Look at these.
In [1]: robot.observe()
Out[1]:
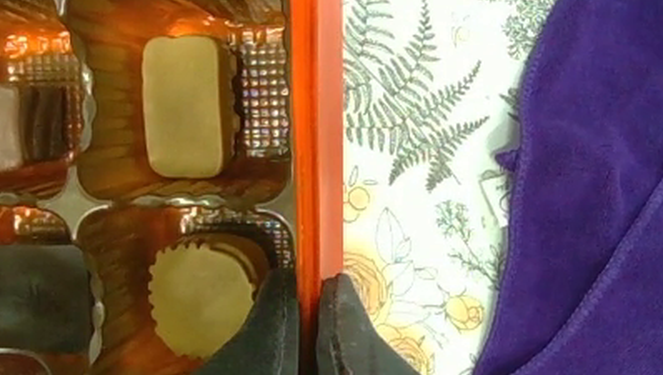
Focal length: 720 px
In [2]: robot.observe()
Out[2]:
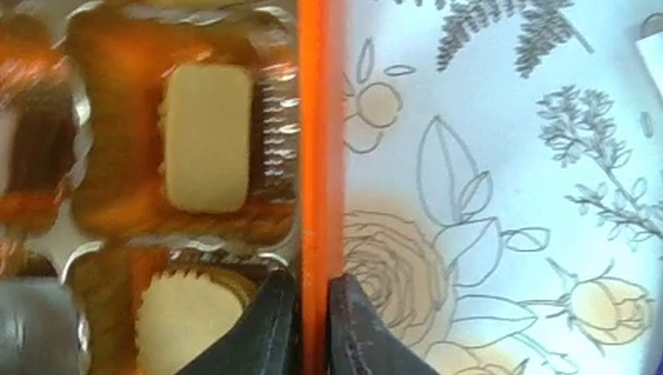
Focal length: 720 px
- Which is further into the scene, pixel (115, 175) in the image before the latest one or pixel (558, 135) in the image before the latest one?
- Probably pixel (558, 135) in the image before the latest one.
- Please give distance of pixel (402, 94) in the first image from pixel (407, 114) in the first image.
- Approximately 1.0 centimetres.
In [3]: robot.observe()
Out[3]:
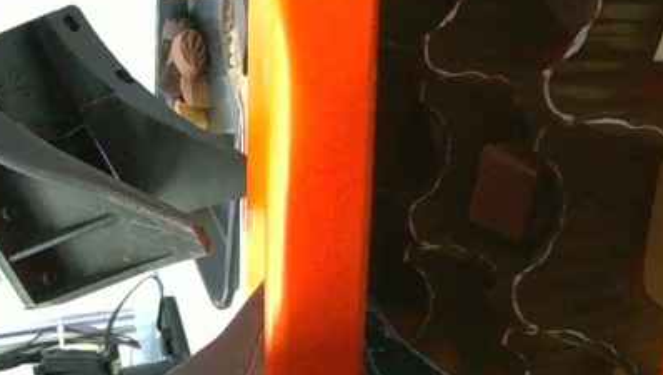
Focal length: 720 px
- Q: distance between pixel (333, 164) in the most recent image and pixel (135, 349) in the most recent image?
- Looks like 79.5 centimetres.
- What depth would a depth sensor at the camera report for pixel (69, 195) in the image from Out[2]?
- 15.2 centimetres, roughly.
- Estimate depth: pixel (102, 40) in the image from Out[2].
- About 15.6 centimetres from the camera.
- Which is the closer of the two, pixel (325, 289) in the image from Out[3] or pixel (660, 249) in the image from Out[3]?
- That would be pixel (325, 289) in the image from Out[3].
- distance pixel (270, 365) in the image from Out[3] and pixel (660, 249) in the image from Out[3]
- About 10.1 centimetres.
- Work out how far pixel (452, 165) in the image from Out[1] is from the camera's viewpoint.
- 34.9 centimetres or so.
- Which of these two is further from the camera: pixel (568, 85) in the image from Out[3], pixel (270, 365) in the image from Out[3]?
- I'd go with pixel (568, 85) in the image from Out[3].
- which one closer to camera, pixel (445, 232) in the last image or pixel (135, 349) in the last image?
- Pixel (445, 232) in the last image sits closer.
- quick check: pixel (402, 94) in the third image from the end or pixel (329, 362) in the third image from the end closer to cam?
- Pixel (329, 362) in the third image from the end is closer.
